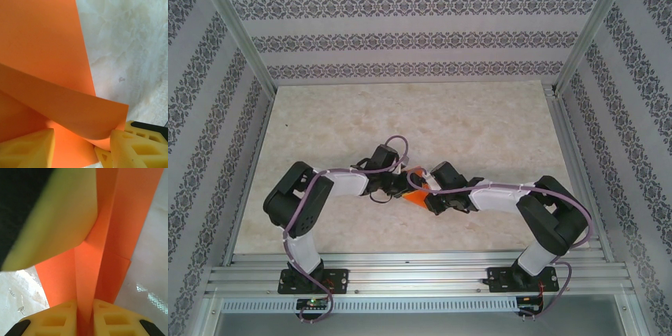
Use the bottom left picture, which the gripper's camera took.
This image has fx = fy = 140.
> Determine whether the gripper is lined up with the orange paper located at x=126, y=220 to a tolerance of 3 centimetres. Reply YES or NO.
NO
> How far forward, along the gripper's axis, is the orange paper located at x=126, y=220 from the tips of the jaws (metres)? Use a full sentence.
The orange paper located at x=126, y=220 lies ahead of the gripper tips, along the gripper axis, by 0.023 metres.
